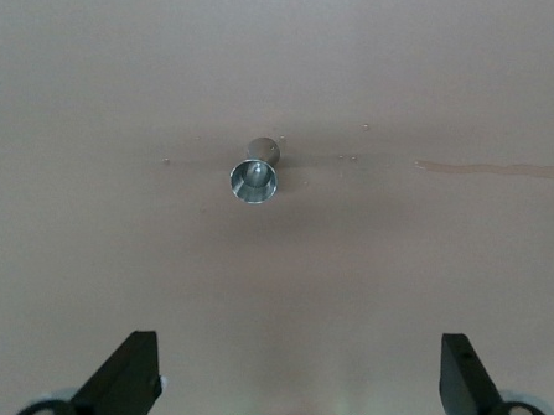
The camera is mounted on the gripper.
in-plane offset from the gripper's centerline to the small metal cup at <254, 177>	77mm to the left, 9mm up
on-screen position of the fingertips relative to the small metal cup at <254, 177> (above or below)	below
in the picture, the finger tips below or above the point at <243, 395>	above
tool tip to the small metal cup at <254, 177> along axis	373mm
